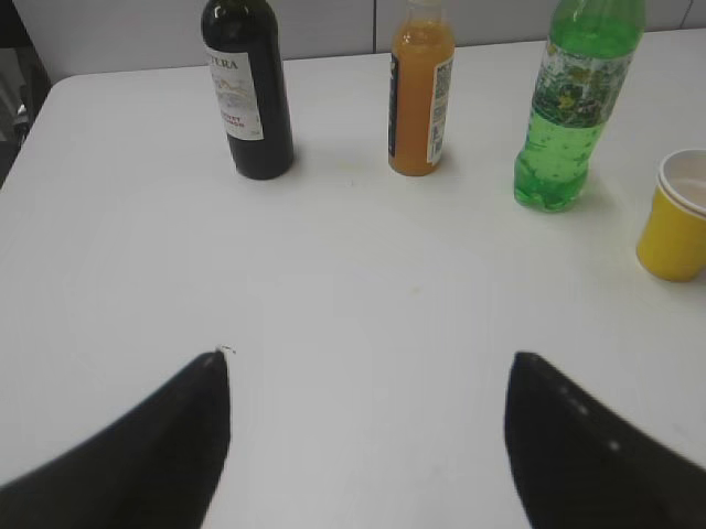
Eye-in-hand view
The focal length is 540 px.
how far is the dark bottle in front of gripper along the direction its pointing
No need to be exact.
About 36 centimetres, forward only.

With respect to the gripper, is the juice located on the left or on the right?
The juice? right.

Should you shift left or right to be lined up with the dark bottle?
Confirmed: left.

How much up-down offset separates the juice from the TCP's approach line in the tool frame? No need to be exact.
Move 4 centimetres up.

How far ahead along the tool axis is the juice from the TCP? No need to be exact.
Roughly 36 centimetres.

